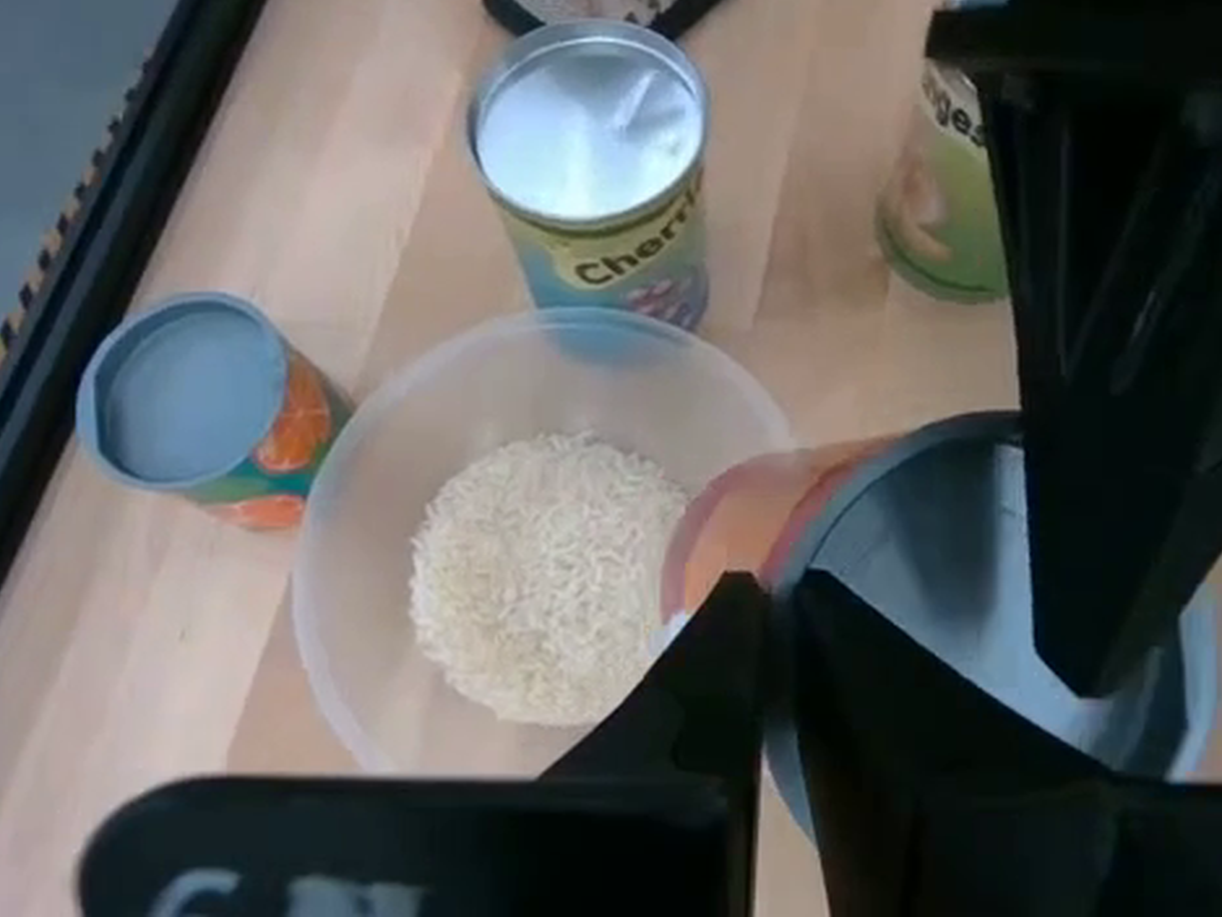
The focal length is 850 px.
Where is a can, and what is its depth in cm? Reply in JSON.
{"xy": [212, 412], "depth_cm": 25.9}
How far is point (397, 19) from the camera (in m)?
0.37
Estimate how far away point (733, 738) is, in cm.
6.4
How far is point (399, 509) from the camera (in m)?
0.29
